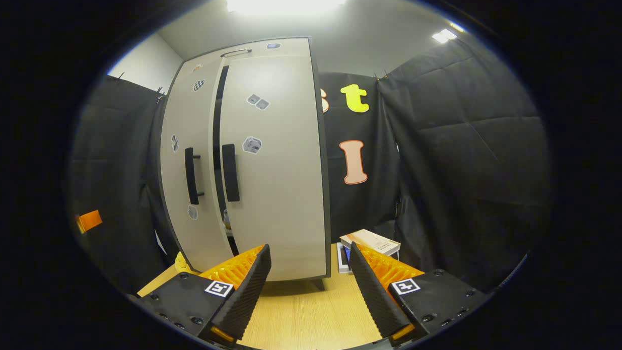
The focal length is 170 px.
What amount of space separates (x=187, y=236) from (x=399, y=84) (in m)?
1.42

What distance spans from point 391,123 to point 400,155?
268 millimetres

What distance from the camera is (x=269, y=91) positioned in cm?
32.3

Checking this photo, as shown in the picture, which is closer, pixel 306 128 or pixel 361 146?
pixel 306 128

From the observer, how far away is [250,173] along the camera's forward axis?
321 mm

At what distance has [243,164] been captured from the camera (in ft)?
1.03

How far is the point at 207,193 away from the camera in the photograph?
28.7 cm

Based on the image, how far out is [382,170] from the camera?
3.331ft

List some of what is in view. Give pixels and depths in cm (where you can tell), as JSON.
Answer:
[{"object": "cabinet", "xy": [273, 160], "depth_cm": 33.8}, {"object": "table", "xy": [308, 317]}]

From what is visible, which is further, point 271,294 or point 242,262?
point 271,294

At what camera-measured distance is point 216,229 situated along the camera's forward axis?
0.30 metres

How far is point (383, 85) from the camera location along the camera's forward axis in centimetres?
99.3

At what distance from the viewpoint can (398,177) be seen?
0.97 meters

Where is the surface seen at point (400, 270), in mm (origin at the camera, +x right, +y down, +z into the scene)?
(62, 74, 78)

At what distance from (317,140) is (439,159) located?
27.52 inches

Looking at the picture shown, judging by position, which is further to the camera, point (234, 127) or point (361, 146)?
point (361, 146)

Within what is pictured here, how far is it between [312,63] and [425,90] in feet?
2.38

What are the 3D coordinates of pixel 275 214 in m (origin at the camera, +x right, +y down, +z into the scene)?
(-0.081, 0.102, 0.345)
